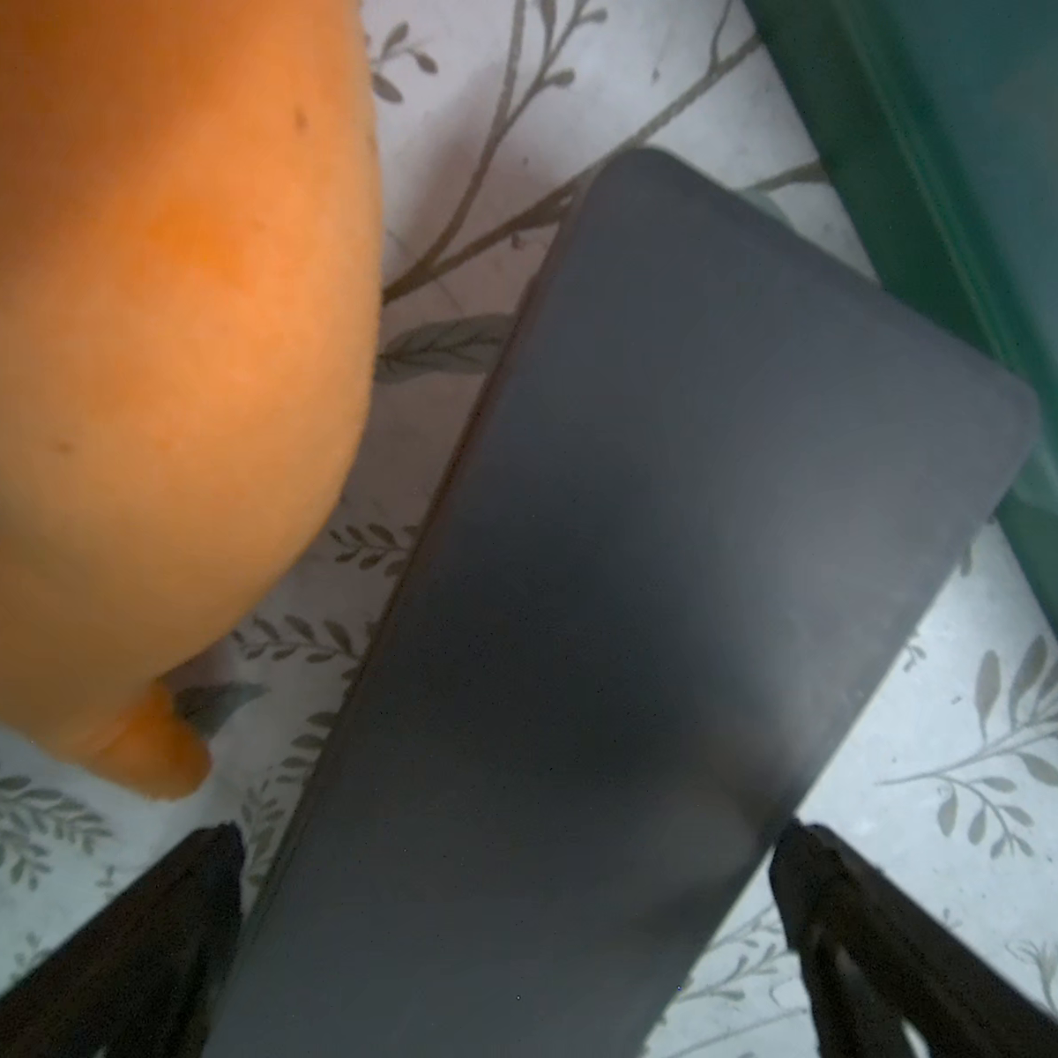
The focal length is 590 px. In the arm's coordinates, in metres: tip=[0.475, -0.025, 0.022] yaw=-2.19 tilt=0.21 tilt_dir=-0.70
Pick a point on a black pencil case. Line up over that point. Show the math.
Black pencil case: at (637, 549)
Where the gripper would land: (526, 858)
Offset right in the image ≈ 0.015 m
Offset up in the image ≈ 0.050 m
Image right, in the arm's axes = (cos(yaw), sin(yaw)) = (cos(-2.19), sin(-2.19)) = (-0.580, -0.814)
Image up, in the arm's axes = (-sin(yaw), cos(yaw)) = (0.814, -0.580)
Move = offset right × image right + offset up × image up = 0.015 × (-0.580, -0.814) + 0.050 × (0.814, -0.580) = (0.032, -0.041) m
Goal = tip + move = (0.475, -0.025) + (0.032, -0.041) = (0.507, -0.066) m
Length of the move = √(0.032² + (-0.041)²) = 0.052 m
Lined up to begin with (within 0.02 m)? 0.052 ≥ 0.02, so no
